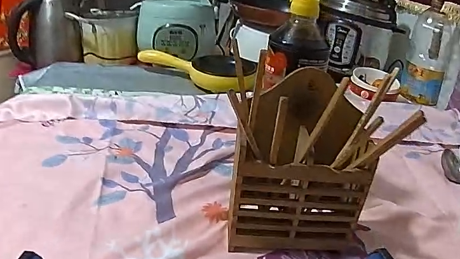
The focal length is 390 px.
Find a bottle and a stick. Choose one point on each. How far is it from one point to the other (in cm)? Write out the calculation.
Bottle: pixel (298, 42), depth ~ 41.8 cm
Stick: pixel (284, 100), depth ~ 38.8 cm
Gap across the image ~ 7.3 cm
Depth gap = 41.8 - 38.8 = 3.0 cm
Distance = sqrt(gap across the image**2 + depth gap**2) = sqrt(7.3**2 + 3.0**2) = 7.9 cm
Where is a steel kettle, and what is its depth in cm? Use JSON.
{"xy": [54, 37], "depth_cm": 98.4}
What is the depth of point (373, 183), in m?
0.555
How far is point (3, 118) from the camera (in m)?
0.657
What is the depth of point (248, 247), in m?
0.428
